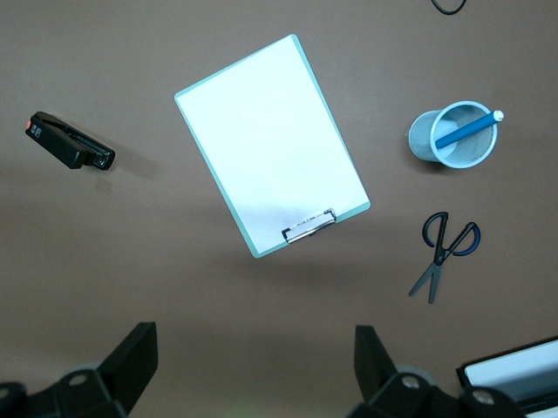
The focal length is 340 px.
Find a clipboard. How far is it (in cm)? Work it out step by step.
Location: (258, 117)
Opposite edges: (233, 64), (316, 230)
Span in pixels = sqrt((316 - 233)**2 + (230 - 64)**2) = 186 px
True span ~ 30.5 cm
Distance = focal length * true span / span in pixels = 340 * 30.5 / 186 = 55.8 cm
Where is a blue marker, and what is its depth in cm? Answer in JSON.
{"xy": [493, 117], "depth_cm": 43.3}
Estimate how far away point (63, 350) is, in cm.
64.5
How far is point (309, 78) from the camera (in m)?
0.542
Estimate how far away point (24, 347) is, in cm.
64.8
